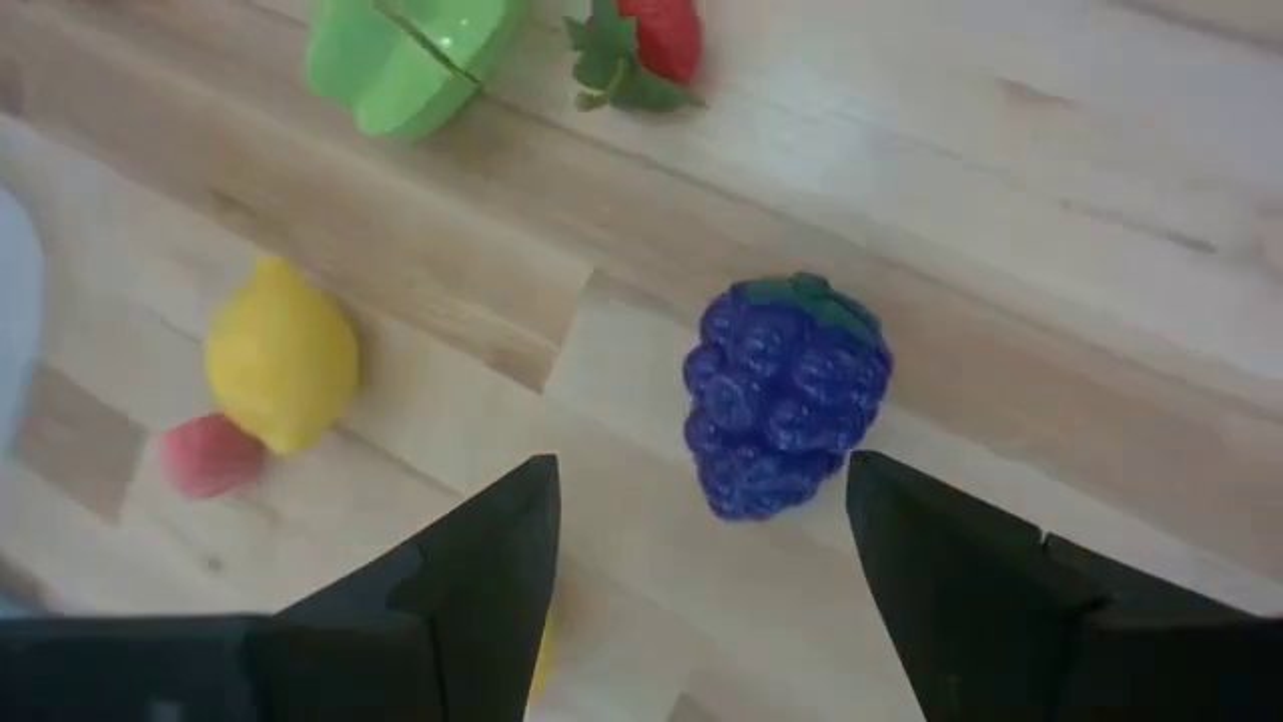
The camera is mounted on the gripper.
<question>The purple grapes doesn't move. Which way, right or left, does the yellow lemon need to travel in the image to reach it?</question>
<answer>right</answer>
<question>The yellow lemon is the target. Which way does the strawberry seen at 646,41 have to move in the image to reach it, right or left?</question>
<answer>left</answer>
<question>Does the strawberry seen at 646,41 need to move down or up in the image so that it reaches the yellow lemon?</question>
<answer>down</answer>
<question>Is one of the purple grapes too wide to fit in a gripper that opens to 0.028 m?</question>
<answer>yes</answer>
